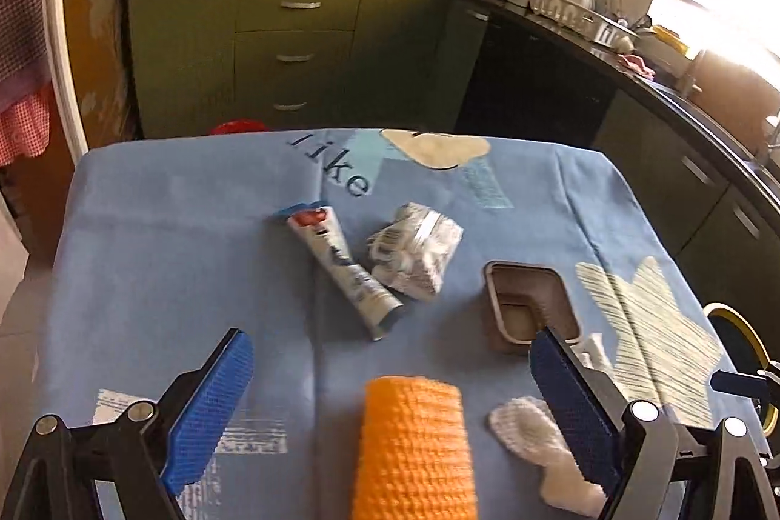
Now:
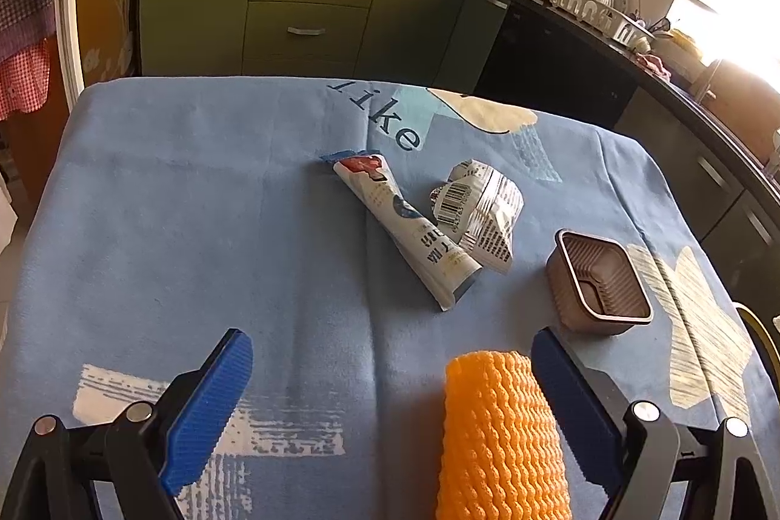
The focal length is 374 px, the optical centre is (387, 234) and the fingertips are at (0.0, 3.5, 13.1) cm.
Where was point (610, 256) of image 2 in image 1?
[544, 281]
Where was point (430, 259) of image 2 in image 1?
[357, 299]
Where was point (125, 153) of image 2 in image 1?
[118, 219]
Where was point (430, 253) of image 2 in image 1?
[357, 295]
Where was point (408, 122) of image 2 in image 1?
[358, 169]
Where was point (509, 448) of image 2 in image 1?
[409, 454]
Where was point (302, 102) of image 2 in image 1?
[263, 160]
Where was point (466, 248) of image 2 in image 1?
[396, 287]
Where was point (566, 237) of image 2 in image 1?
[496, 268]
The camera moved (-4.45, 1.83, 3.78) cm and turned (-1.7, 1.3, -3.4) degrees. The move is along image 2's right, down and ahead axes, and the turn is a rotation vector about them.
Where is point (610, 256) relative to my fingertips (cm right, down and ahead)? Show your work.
Match in image 1: (544, 281)
Lens distortion: too large to triangulate
Depth ≈ 22.8 cm
Right of the camera ≈ 15.6 cm
Down from the camera ≈ 1.5 cm
Offset = (right, down, depth) − fingertips = (15.6, 1.5, 22.8) − (0.0, 3.5, 13.1) = (15.6, -2.0, 9.7) cm
Would closing now pinch that exact spot? no
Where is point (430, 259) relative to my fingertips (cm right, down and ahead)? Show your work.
Match in image 1: (357, 299)
Lens distortion: small
Without the rotation = (357, 299) rotated by (1.7, -1.3, 3.4) degrees = (345, 286)
Disparity in x = 345 − 430 = -85 px
Pixels from centre = 345 − 387 = -42 px
Depth = (focal length × move right − pixels from centre × move ahead) / disparity = (374 × (-4.45) − (-42) × 3.78) / (-85) = (-1664.3 − (-158.76)) / (-85) = -1505.54 / (-85) = 17.7 cm
Right of the camera = (x − centre x) × depth / focal length = (430 − 387) × 17.7 / 374 = 2.0 cm
Down from the camera = (y − centre y) × depth / focal length = (259 − 234) × 17.7 / 374 = 1.2 cm
Offset = (right, down, depth) − fingertips = (2.0, 1.2, 17.7) − (0.0, 3.5, 13.1) = (2.0, -2.3, 4.6) cm
Would closing now pinch that exact spot? no
